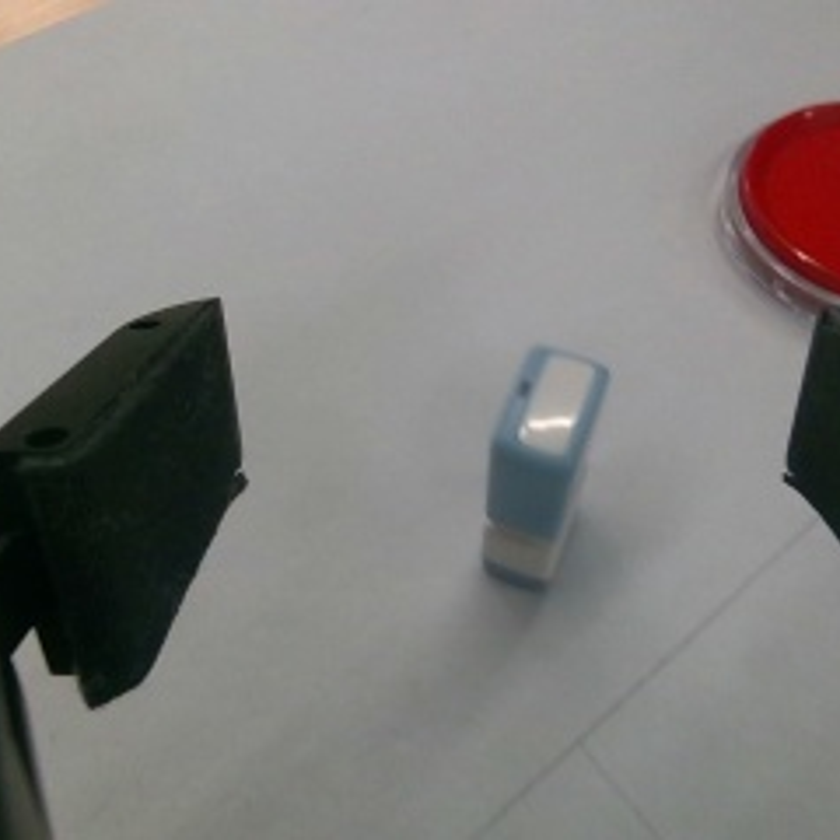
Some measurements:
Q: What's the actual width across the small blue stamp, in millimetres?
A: 15
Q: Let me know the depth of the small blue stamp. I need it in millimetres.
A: 120
